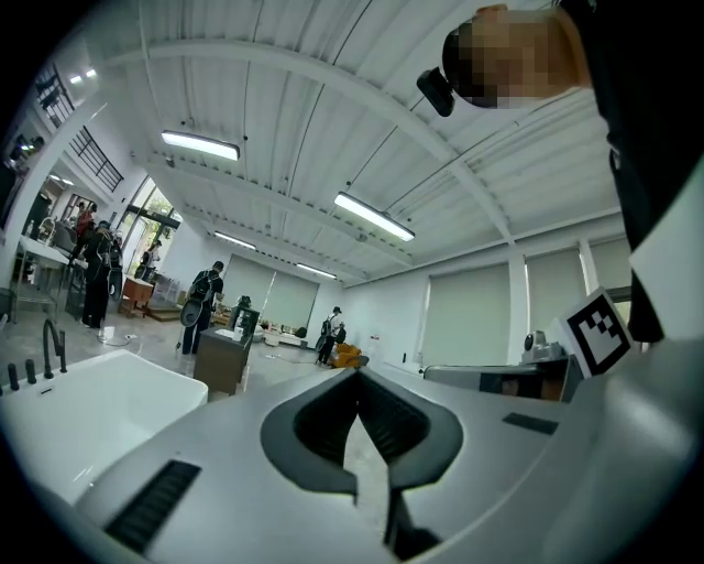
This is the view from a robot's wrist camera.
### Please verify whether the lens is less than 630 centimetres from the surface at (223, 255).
Yes.

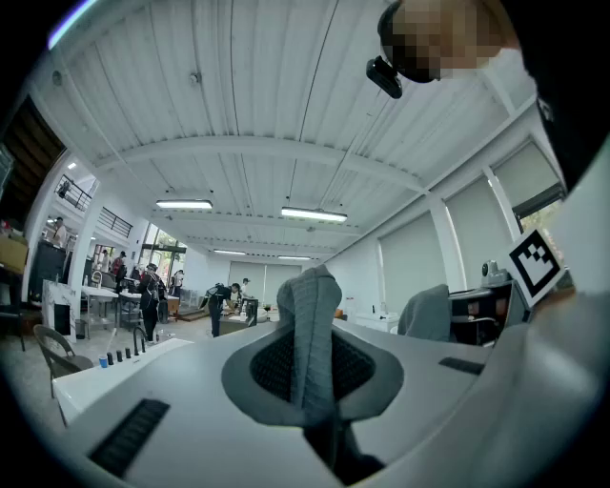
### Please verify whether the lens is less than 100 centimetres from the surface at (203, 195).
No.

